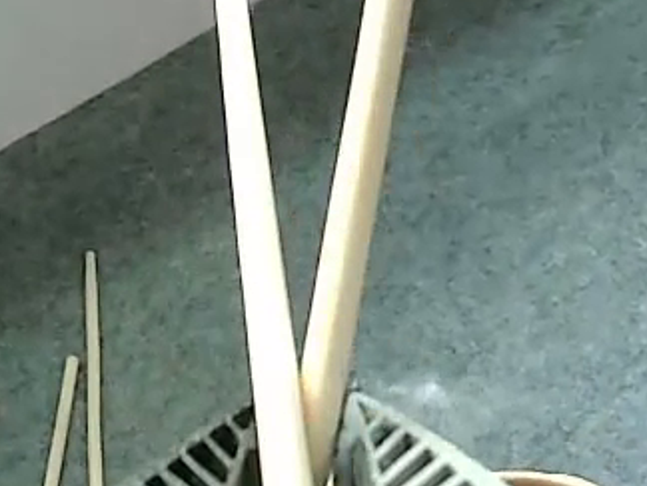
### How far into the scene is the surface at (642,1), counting from the camera? Answer in inches.
22 in

### Need depth of the surface at (6,269) from the camera. Answer in inches.
17 in

### Which is closer to the camera if you compare the surface at (188,245) and the surface at (476,79)?
the surface at (188,245)

### At what distance from the camera does the surface at (80,411) appear? Answer in inches.
15 in

